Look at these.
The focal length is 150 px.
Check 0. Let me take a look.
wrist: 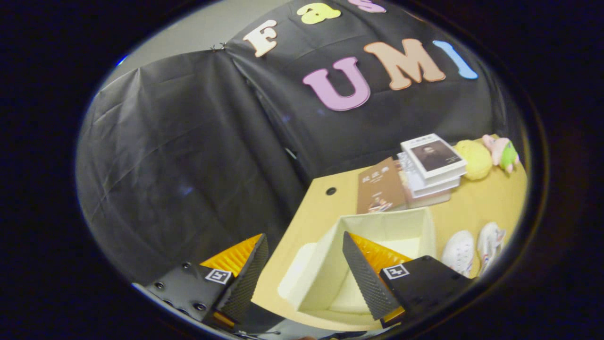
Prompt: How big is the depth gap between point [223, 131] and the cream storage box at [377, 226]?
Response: around 30.1 cm

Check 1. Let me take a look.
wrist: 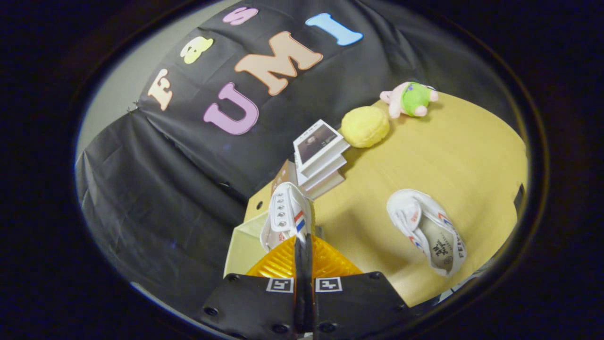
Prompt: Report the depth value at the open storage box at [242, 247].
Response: around 36.2 cm

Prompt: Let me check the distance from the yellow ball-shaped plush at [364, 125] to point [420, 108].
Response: around 20.2 cm

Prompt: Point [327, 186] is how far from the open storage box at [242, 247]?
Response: around 33.5 cm

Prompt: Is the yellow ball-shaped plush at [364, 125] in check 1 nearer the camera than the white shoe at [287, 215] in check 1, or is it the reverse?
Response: the white shoe

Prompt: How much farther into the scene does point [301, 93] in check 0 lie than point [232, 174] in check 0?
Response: around 11.2 cm

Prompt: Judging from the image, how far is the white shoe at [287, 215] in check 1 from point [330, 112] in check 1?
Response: around 78.6 cm

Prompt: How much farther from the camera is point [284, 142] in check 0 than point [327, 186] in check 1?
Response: 46.1 cm

